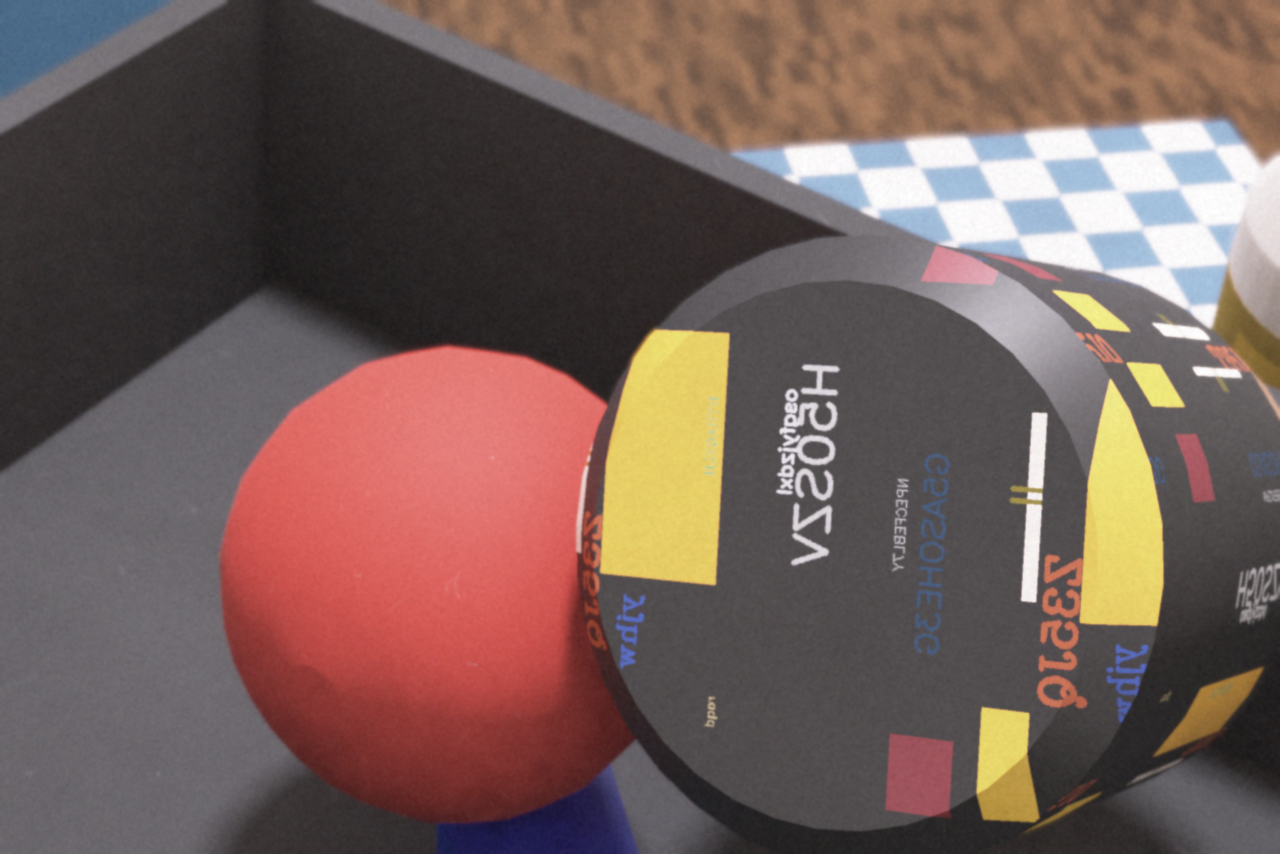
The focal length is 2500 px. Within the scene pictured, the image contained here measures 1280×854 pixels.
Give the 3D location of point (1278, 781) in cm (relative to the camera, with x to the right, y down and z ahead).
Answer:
(11.1, 6.2, 43.7)

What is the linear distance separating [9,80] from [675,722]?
4.853 ft

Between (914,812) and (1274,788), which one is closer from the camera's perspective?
(914,812)

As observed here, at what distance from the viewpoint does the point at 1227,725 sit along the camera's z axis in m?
0.361

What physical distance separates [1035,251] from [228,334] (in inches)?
7.07

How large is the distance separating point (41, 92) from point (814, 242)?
0.187 metres

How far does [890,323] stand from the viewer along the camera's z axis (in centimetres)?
30.6

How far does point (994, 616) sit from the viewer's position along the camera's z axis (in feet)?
0.985

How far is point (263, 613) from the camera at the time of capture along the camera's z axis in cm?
35.2

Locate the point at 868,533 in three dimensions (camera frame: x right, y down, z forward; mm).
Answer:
(28, 13, 308)

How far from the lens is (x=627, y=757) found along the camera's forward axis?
43.1 centimetres

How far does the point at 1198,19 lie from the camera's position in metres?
2.357

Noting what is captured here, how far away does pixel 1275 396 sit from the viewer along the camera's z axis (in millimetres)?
403

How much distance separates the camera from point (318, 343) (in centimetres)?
51.3

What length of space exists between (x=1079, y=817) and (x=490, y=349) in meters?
0.152

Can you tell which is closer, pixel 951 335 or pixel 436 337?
pixel 951 335

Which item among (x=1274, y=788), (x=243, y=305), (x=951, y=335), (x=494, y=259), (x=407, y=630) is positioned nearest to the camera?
(x=951, y=335)

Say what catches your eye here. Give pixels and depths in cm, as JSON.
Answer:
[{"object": "jar", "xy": [927, 544], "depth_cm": 30.4}]
